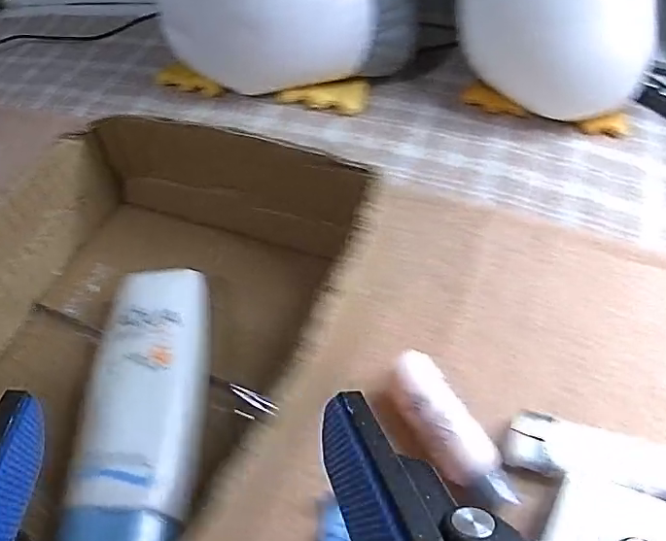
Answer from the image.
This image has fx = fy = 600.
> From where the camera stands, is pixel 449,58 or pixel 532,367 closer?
pixel 532,367
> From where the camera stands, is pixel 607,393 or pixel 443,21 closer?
pixel 607,393
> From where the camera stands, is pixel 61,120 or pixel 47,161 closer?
pixel 47,161
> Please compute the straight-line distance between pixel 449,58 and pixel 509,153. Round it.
11 cm
